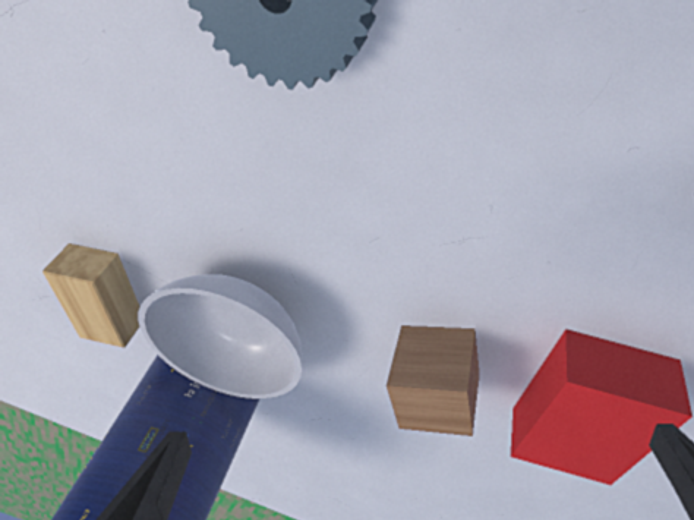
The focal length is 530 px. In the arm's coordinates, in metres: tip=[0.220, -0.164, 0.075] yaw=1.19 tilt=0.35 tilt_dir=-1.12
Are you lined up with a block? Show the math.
Block: at (435, 380)
Going straight down, the gripper lands at: (467, 186)
Gap right in the picture ≈ -0.002 m
Gap up in the picture ≈ -0.078 m
Picture right, in the arm's axes = (cos(yaw), sin(yaw)) = (cos(1.19), sin(1.19)) = (0.372, 0.928)
Picture up, in the arm's axes = (-sin(yaw), cos(yaw)) = (-0.928, 0.372)
Move = gap right × picture right + gap up × picture up = -0.002 × (0.372, 0.928) + (-0.078) × (-0.928, 0.372) = (0.072, -0.031) m
New position = tip + move = (0.220, -0.164) + (0.072, -0.031) = (0.292, -0.195) m
Distance to move = √(0.072² + (-0.031)²) = 0.078 m
Lined up (within 0.02 m)? 0.078 ≥ 0.02, so no
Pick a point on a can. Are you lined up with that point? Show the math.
Can: at (132, 443)
Going straight down, the gripper lands at: (467, 186)
Gap right in the picture ≈ -0.141 m
Gap up in the picture ≈ -0.122 m
Picture right, in the arm's axes = (cos(yaw), sin(yaw)) = (cos(1.19), sin(1.19)) = (0.372, 0.928)
Picture up, in the arm's axes = (-sin(yaw), cos(yaw)) = (-0.928, 0.372)
Move = gap right × picture right + gap up × picture up = -0.141 × (0.372, 0.928) + (-0.122) × (-0.928, 0.372) = (0.061, -0.176) m
New position = tip + move = (0.220, -0.164) + (0.061, -0.176) = (0.281, -0.340) m
Distance to move = √(0.061² + (-0.176)²) = 0.186 m
Lined up (within 0.02 m)? 0.186 ≥ 0.02, so no
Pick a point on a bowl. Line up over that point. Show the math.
Bowl: at (224, 336)
Going straight down, the gripper lands at: (467, 186)
Gap right in the picture ≈ -0.118 m
Gap up in the picture ≈ -0.110 m
Picture right, in the arm's axes = (cos(yaw), sin(yaw)) = (cos(1.19), sin(1.19)) = (0.372, 0.928)
Picture up, in the arm's axes = (-sin(yaw), cos(yaw)) = (-0.928, 0.372)
Move = gap right × picture right + gap up × picture up = -0.118 × (0.372, 0.928) + (-0.110) × (-0.928, 0.372) = (0.058, -0.150) m
New position = tip + move = (0.220, -0.164) + (0.058, -0.150) = (0.278, -0.314) m
Distance to move = √(0.058² + (-0.150)²) = 0.161 m
Lined up before moving (within 0.02 m)? 0.161 ≥ 0.02, so no
